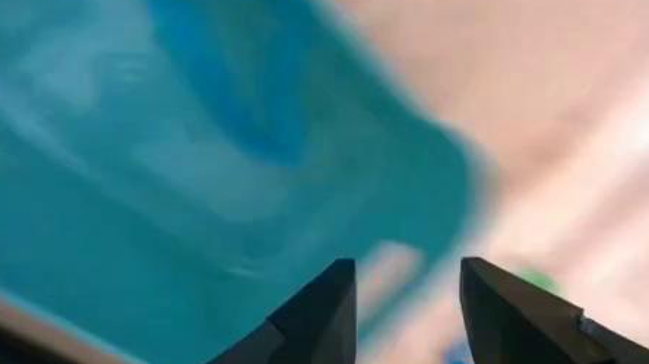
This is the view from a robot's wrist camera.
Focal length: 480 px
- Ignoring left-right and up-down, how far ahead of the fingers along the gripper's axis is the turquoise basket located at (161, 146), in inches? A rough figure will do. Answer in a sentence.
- Projected onto the approach axis, the distance from the fingertips to the turquoise basket located at (161, 146) comes to 2 inches.
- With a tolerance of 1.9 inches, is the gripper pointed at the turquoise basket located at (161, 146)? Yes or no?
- no
